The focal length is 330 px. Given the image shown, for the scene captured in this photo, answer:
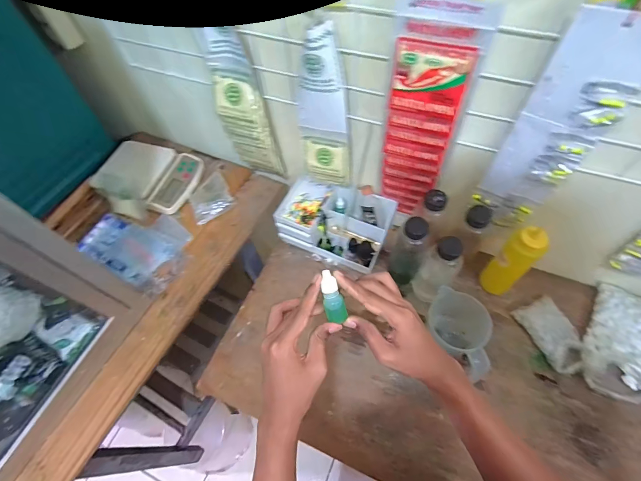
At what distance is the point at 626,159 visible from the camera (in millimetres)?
463

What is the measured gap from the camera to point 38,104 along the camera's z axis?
2.243 ft

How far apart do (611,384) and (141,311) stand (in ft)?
2.82

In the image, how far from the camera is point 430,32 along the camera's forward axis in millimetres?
406

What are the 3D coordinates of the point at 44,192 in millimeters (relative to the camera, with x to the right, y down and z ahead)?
(-614, -106, 743)

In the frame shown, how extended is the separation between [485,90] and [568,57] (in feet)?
0.42

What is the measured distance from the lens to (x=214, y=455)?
3.410 feet

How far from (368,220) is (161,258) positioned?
0.44 m

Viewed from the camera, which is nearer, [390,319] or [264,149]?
[390,319]

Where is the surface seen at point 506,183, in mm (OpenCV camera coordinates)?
(300, -93, 540)

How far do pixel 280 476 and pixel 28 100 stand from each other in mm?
820

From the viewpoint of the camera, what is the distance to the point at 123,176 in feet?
2.42

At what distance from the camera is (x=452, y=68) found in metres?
0.43

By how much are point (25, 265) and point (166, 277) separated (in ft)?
0.84

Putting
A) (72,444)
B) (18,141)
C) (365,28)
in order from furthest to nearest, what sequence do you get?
(18,141) → (72,444) → (365,28)

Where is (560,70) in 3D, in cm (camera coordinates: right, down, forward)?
(27.4, -19.3, 38.2)

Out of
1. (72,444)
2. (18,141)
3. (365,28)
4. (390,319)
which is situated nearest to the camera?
(390,319)

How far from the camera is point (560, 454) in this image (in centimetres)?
56.1

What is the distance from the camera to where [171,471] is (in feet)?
3.77

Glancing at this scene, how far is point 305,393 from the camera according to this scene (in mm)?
348

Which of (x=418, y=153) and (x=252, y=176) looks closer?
(x=418, y=153)

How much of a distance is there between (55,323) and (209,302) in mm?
552

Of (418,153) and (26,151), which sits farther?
(26,151)
